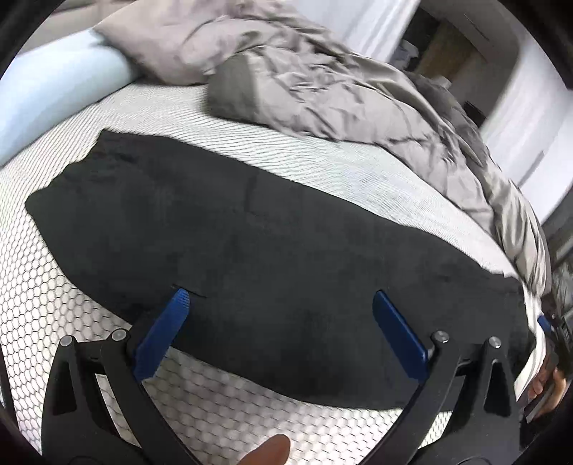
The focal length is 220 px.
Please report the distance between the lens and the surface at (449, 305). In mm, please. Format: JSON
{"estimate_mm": 216}

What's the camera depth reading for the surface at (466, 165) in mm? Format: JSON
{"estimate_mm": 545}

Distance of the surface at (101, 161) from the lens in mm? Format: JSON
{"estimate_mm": 193}

